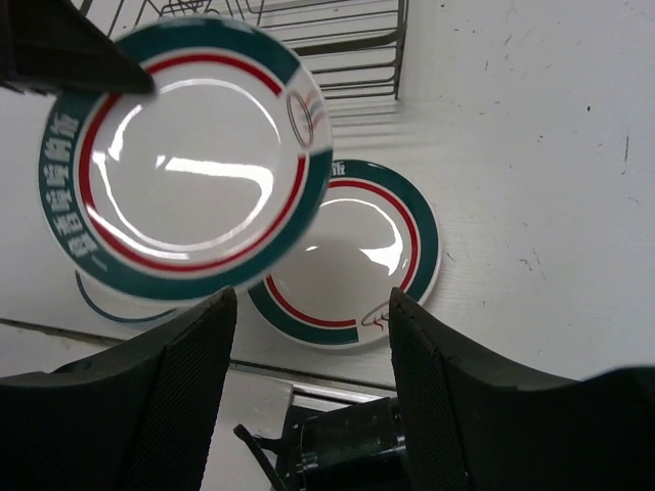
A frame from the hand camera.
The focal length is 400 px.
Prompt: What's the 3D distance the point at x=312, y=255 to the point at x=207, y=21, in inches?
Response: 9.0 inches.

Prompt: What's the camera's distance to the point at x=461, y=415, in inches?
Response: 2.7 inches.

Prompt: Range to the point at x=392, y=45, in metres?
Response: 0.502 metres.

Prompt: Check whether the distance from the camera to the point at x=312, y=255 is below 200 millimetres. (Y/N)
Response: N.

